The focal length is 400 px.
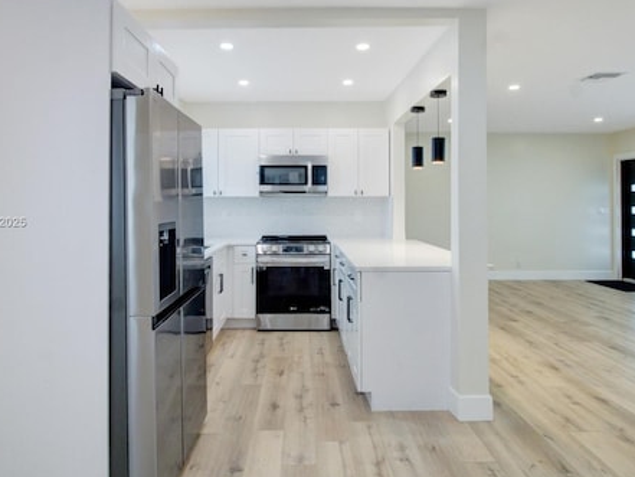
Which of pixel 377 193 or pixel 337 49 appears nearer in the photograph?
pixel 337 49

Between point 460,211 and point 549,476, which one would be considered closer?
point 549,476

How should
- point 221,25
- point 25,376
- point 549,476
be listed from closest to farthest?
point 25,376 < point 549,476 < point 221,25

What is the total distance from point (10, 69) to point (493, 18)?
2.83 metres

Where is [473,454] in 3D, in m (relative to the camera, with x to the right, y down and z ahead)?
(0.85, 1.18, 2.28)

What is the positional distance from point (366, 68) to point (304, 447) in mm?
3133

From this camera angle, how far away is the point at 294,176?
4.62m

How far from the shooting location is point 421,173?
267 inches

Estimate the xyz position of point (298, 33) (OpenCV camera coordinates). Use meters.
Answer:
(-0.14, -1.52, 2.90)

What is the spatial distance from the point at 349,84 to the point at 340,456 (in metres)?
3.43

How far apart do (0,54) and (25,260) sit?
846mm

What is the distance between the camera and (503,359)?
366cm

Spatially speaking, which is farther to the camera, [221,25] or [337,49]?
[337,49]

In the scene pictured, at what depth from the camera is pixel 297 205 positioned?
16.8ft

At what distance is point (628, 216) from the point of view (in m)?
7.19

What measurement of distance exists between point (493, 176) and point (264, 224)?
4366 millimetres

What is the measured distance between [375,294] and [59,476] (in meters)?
1.92

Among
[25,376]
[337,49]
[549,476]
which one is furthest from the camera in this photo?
[337,49]

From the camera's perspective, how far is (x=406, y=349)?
110 inches

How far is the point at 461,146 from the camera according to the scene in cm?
260

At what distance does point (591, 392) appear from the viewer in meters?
3.05

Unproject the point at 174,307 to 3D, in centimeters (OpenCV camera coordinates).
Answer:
(-69, 33, 191)

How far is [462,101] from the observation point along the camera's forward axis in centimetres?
258
